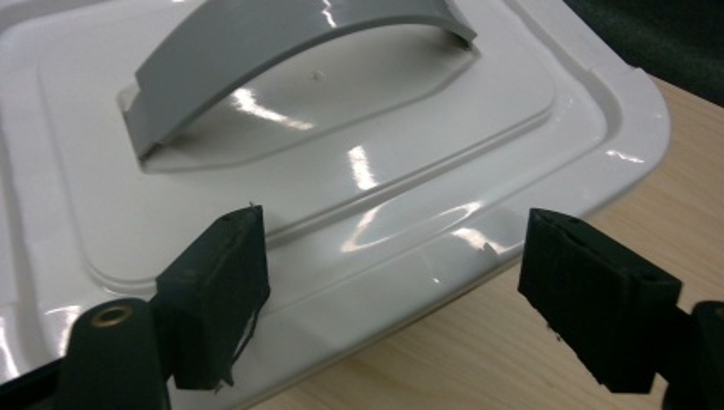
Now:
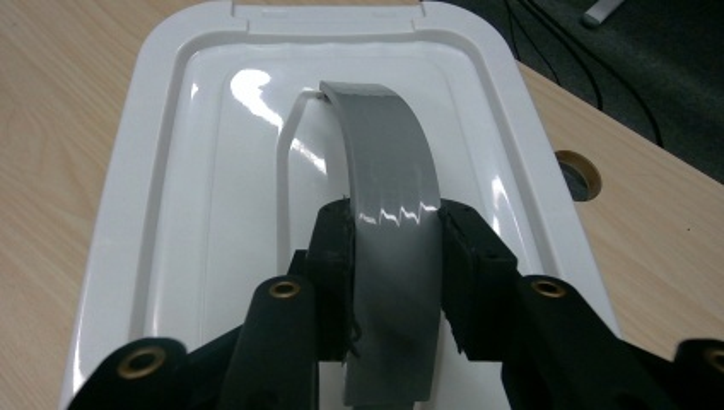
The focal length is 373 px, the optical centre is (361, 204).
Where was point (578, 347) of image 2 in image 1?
on the gripper
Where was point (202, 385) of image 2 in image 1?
on the gripper
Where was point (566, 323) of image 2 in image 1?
on the gripper
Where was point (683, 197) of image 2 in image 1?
out of view
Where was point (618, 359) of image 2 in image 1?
on the gripper
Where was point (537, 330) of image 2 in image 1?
on the gripper
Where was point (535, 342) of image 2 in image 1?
on the gripper
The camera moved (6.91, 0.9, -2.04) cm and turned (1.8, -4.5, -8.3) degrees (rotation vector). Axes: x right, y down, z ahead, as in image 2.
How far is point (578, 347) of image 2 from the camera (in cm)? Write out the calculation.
In image 1: it moves with the camera, so can't triangulate
Depth by eye ≈ 5.6 cm
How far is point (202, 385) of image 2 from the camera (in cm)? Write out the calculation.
In image 1: it moves with the camera, so can't triangulate
Depth by eye ≈ 6.1 cm
